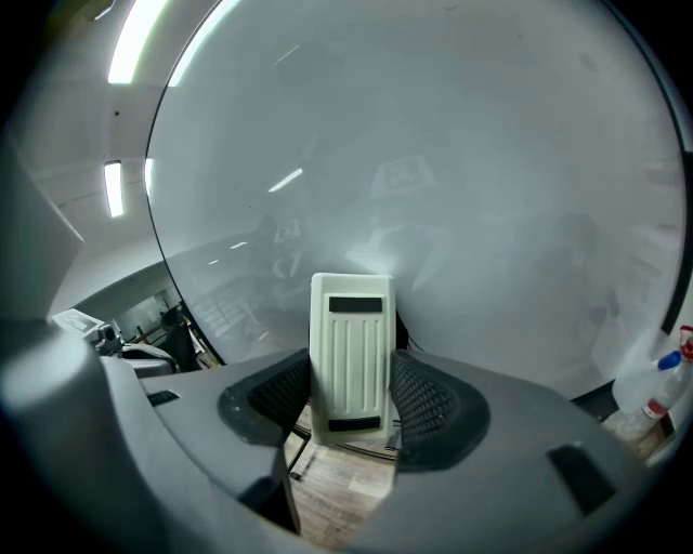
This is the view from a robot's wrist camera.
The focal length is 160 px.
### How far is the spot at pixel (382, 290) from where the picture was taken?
Approximately 9.9cm

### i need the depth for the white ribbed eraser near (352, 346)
Approximately 9.4cm

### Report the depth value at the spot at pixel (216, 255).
Approximately 21.7cm

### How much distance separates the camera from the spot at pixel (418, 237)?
Approximately 10.3cm

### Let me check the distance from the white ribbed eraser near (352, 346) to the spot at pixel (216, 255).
Approximately 25.6cm

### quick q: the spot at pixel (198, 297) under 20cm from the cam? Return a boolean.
False

